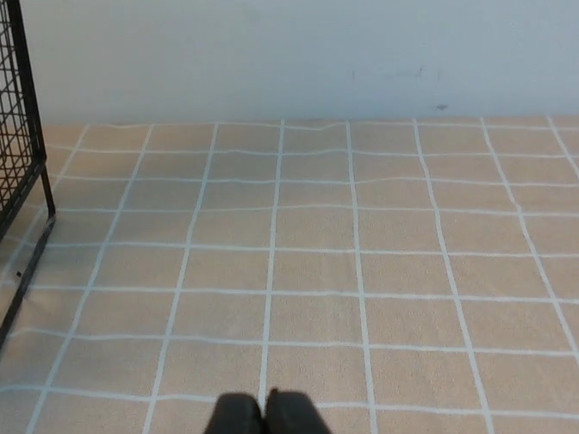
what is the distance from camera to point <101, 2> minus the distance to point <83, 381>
approximately 0.193 metres
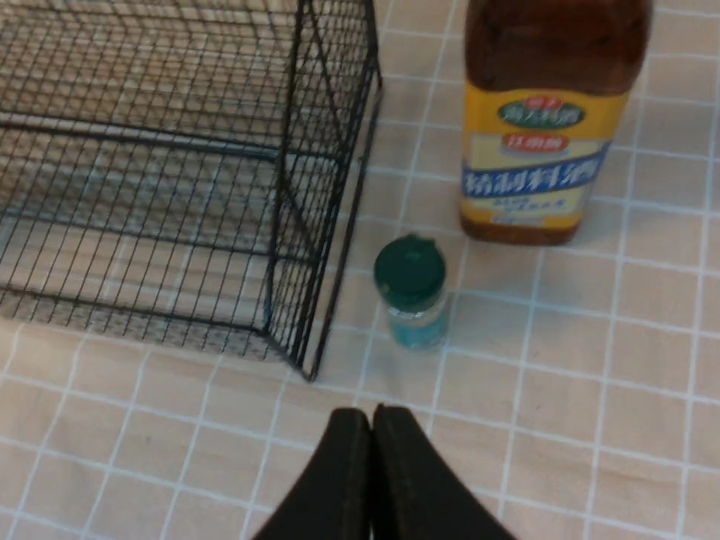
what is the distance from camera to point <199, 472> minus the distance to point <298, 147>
approximately -0.065 metres
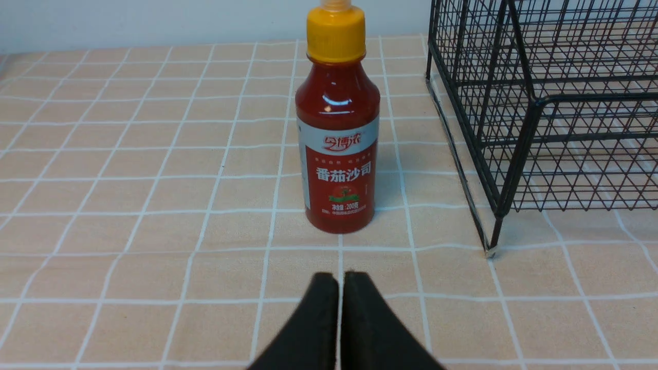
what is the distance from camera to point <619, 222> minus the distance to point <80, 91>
approximately -0.160 metres
